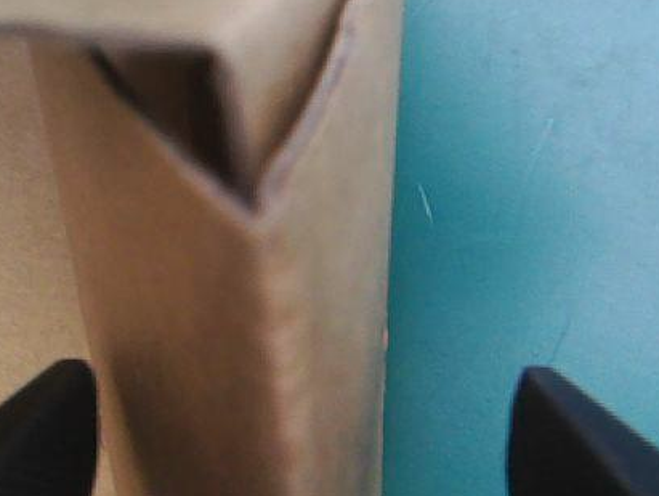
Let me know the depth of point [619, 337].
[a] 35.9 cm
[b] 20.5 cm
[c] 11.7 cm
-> b
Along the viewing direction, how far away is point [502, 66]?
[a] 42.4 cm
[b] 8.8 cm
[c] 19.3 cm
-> c
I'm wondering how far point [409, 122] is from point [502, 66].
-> 2.6 cm.
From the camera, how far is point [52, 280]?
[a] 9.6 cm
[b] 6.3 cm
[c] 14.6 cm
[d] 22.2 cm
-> d
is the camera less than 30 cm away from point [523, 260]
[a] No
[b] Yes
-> b
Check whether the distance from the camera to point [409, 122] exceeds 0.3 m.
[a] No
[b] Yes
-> a
